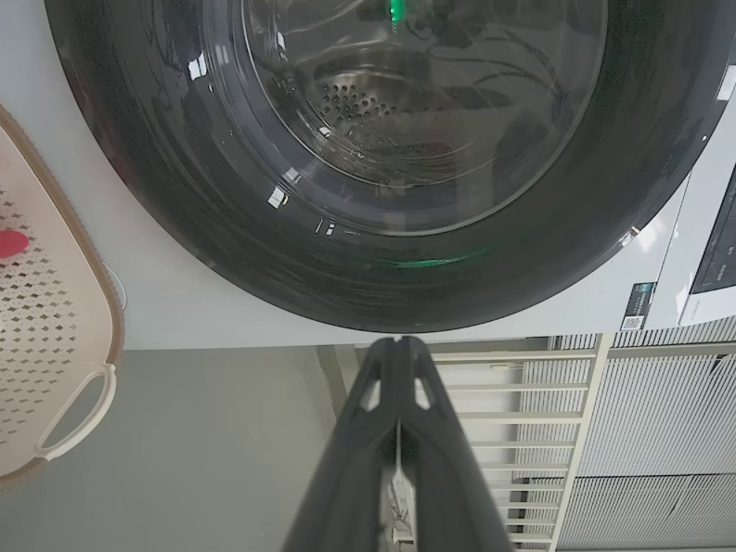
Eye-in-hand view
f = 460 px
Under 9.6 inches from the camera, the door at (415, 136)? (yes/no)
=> No
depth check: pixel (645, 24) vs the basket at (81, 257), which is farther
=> The basket at (81, 257)
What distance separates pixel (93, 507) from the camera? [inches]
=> Roughly 24.4 inches
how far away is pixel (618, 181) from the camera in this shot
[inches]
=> Roughly 13.5 inches
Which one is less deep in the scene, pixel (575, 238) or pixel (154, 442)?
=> Pixel (575, 238)
